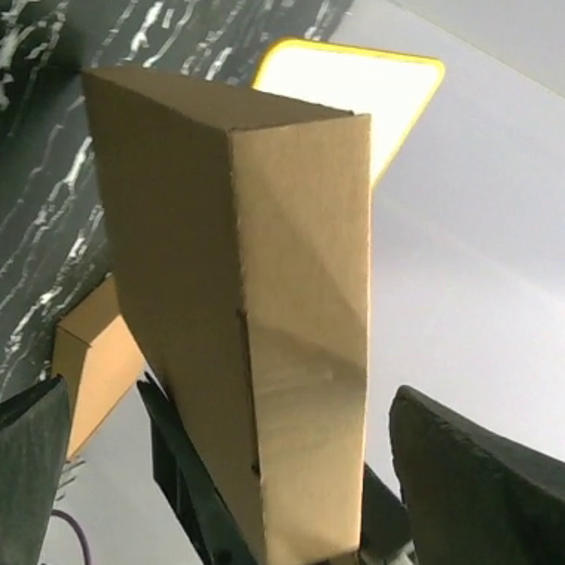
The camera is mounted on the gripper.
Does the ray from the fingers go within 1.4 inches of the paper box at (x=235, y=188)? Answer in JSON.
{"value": false}
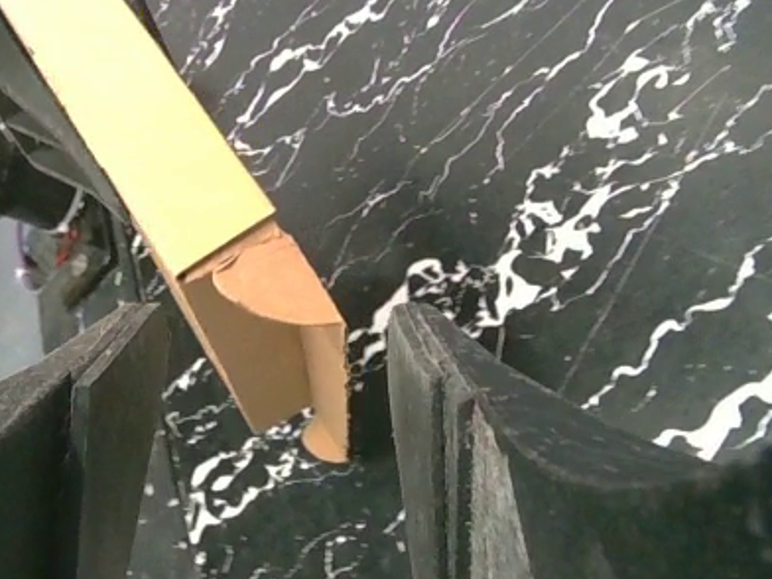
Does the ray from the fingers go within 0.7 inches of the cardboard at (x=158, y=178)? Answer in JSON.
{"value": false}
